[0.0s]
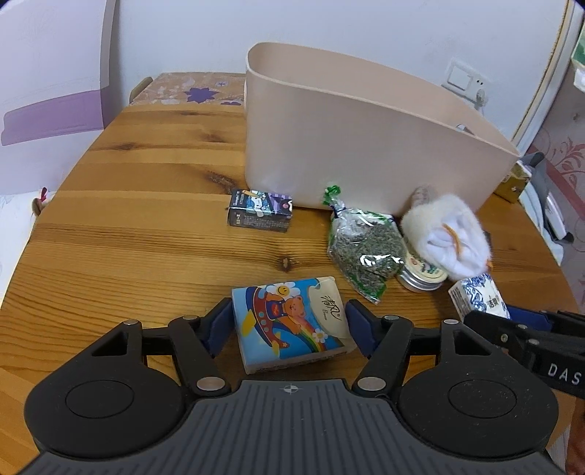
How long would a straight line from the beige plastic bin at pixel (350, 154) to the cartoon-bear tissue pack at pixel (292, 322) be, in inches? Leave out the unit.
5.1
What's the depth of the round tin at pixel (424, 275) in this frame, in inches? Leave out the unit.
8.0
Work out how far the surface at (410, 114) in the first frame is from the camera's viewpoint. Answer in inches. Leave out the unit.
6.4
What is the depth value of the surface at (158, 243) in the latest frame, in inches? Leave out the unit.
7.9
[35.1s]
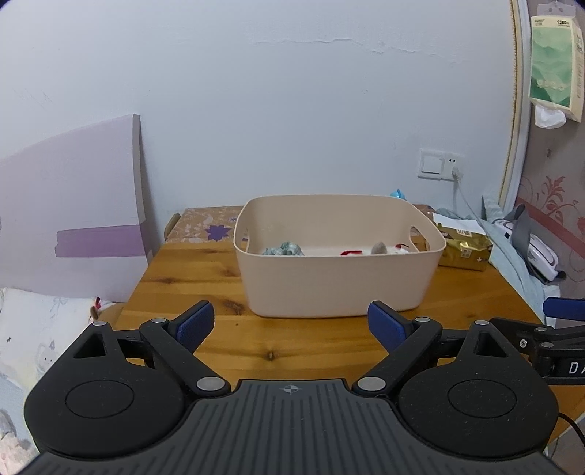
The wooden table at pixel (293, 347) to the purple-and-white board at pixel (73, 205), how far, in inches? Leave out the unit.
29.1
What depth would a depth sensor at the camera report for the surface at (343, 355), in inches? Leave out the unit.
12.9
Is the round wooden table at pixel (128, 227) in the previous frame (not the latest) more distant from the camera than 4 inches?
Yep.
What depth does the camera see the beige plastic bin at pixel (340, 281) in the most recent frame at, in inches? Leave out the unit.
13.1
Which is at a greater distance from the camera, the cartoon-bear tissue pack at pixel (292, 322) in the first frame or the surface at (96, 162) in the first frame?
surface at (96, 162) in the first frame
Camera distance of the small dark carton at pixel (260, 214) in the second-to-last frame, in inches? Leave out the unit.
8.5
